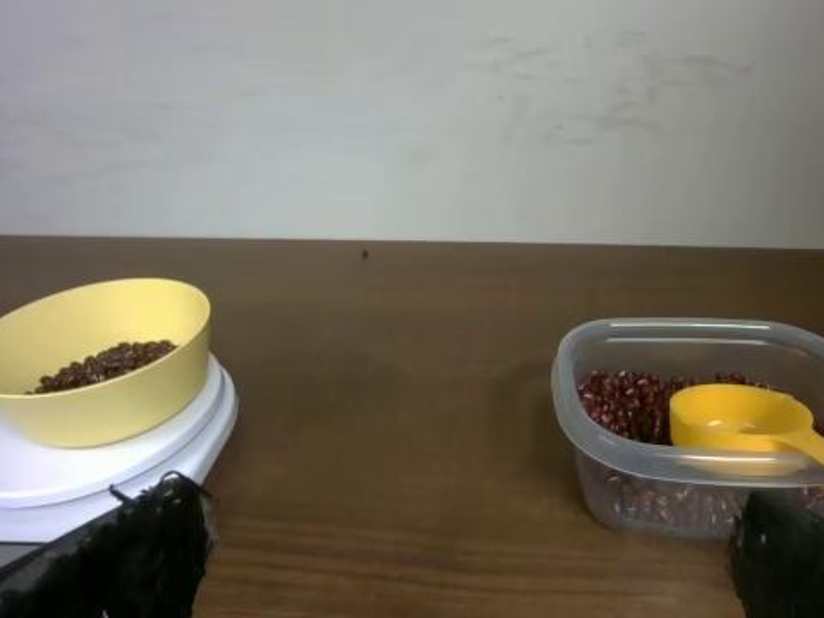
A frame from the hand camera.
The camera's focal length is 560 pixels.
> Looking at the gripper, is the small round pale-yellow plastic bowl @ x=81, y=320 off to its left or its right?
That's left.
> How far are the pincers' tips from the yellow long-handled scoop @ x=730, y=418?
The gap is 224 millimetres.
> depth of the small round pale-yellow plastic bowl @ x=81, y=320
About 346 millimetres from the camera.
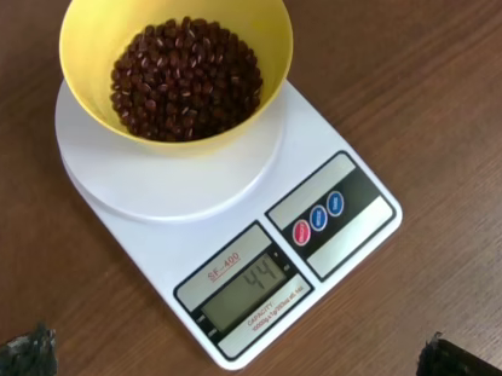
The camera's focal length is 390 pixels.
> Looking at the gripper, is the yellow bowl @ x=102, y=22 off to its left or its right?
That's left.
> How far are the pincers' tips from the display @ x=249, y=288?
The gap is 143 millimetres.
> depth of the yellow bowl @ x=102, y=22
About 219 millimetres from the camera.
